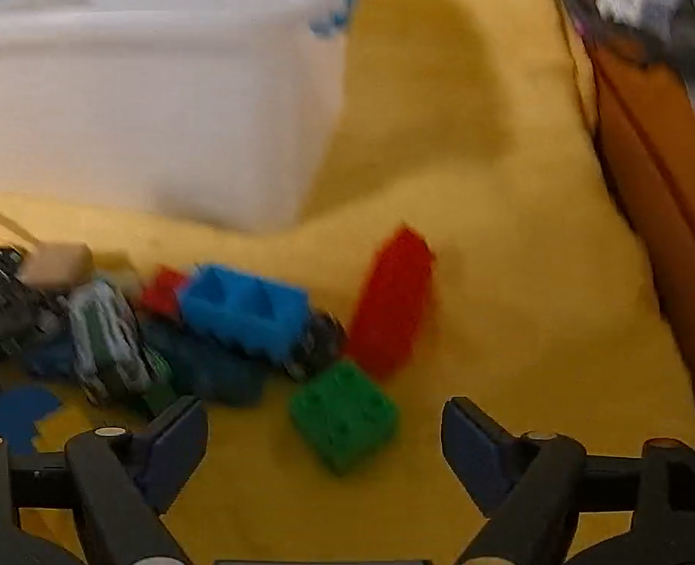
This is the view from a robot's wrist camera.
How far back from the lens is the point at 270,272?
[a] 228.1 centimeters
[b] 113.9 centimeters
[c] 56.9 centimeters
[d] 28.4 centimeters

d

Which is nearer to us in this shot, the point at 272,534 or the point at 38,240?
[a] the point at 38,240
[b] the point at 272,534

b

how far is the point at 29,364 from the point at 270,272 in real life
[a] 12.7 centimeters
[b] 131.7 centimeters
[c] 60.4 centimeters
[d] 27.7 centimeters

a

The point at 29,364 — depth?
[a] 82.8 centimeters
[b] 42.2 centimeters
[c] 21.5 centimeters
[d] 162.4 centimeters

c

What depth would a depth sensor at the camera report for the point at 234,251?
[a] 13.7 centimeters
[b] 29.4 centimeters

b

